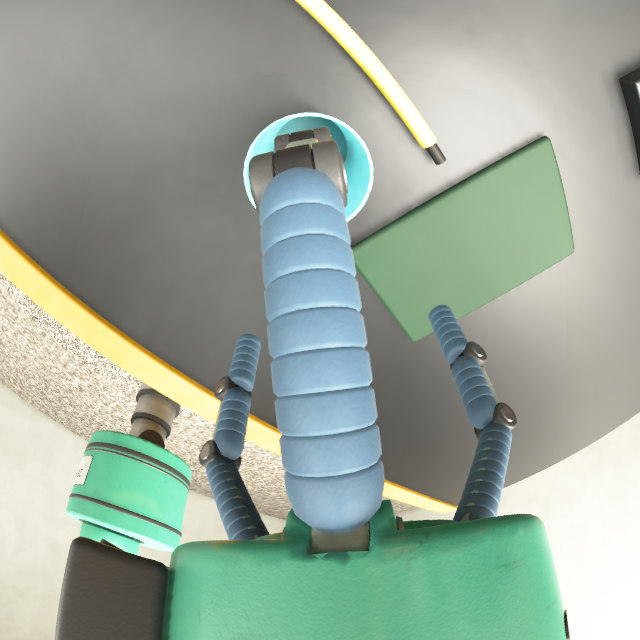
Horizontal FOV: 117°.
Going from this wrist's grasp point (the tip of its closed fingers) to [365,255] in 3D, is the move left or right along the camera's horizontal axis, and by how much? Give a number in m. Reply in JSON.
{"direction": "right", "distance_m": 0.031}

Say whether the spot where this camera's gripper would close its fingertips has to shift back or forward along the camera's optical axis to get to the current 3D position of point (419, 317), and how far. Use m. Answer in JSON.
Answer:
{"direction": "forward", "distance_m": 0.141}

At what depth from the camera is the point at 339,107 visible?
0.195 m

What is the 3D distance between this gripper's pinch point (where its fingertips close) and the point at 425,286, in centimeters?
14.9

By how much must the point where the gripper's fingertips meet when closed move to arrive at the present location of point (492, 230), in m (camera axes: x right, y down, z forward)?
(0.148, -0.059, 0.074)

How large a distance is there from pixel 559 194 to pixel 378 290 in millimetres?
206

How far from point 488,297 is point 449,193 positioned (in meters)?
0.128

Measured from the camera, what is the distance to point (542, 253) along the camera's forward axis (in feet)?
0.858

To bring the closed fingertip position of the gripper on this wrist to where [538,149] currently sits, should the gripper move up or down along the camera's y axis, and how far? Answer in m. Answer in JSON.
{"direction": "up", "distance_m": 0.123}

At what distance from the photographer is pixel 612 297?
31.0 centimetres

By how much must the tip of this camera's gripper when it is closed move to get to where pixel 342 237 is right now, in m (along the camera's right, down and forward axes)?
(-0.005, 0.009, -0.124)

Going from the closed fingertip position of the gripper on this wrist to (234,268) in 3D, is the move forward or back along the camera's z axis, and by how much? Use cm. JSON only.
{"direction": "forward", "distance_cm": 11.1}

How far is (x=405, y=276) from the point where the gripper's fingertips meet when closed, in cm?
13.0

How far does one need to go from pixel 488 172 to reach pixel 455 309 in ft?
0.478

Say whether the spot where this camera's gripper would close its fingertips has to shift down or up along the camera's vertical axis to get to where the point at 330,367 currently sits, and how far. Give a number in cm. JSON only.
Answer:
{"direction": "down", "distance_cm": 2.9}

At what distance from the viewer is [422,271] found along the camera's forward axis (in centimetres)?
27.9

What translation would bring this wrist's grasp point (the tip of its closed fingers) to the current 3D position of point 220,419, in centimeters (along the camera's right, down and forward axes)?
(-6.0, 7.4, -2.2)

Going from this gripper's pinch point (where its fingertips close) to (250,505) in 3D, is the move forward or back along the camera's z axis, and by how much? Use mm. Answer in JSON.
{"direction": "back", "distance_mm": 64}

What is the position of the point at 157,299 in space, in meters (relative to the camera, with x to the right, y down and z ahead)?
(-0.174, -0.022, 0.306)

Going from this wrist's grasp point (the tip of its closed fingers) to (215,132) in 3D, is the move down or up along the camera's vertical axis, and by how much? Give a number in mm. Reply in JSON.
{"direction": "up", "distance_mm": 122}
